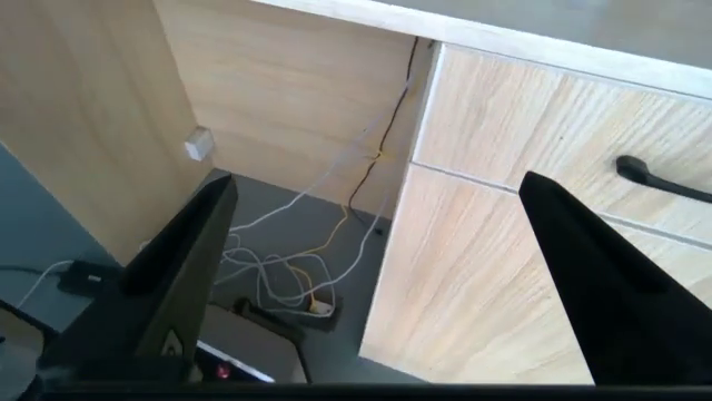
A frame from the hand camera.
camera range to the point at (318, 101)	98.8 cm
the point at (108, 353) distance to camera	6.3 cm
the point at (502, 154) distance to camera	34.7 cm
